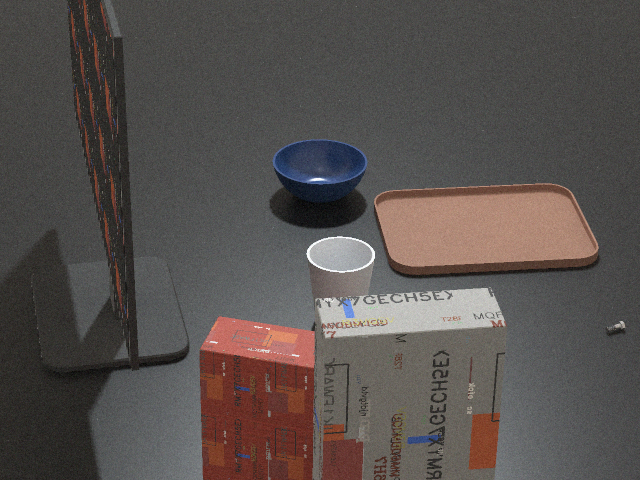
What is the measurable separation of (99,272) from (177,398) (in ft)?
0.889

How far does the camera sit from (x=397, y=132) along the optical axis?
2432mm

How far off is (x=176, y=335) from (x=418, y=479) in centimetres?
55.0

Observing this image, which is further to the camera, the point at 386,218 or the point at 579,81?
the point at 579,81

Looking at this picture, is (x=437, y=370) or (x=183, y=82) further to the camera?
(x=183, y=82)

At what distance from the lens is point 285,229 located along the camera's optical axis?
219.1cm

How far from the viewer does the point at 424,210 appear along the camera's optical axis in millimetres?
2233

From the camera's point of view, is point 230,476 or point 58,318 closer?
point 230,476

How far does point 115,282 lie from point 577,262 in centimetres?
63.6

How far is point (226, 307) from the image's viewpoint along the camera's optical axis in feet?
6.662

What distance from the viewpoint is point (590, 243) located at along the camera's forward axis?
2165 millimetres

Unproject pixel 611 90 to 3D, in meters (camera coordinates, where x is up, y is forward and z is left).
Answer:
(0.228, 2.562, -0.444)

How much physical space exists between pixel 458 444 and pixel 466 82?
3.912ft

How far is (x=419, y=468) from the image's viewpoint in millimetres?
1476

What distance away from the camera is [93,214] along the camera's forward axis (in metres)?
2.218

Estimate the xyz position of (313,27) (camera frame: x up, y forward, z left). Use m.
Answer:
(0.347, 2.750, 0.011)

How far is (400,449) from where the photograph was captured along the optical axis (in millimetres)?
1462

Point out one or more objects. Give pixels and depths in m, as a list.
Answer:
- monitor [86, 288]: 2.044 m
- bowl [319, 169]: 2.307 m
